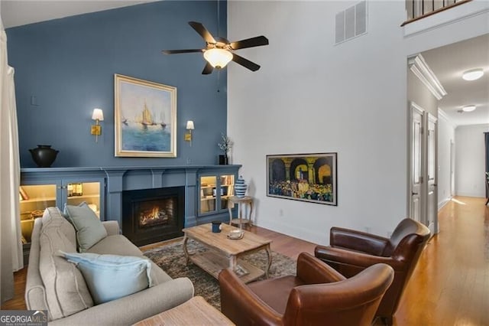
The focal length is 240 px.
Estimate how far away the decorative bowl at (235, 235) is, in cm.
278.6
